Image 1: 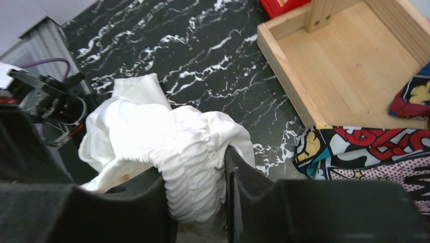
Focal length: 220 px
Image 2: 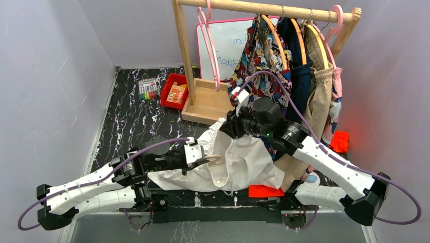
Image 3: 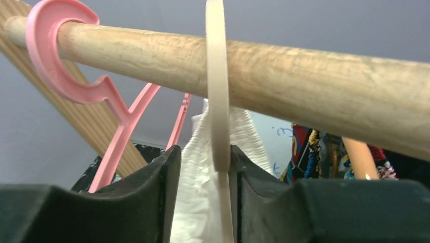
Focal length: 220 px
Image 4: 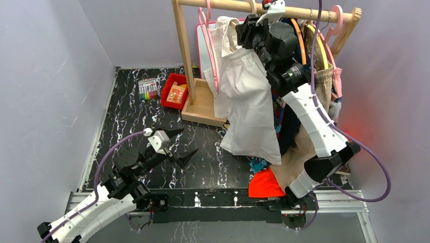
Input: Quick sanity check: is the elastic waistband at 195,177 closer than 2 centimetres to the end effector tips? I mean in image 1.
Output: Nope
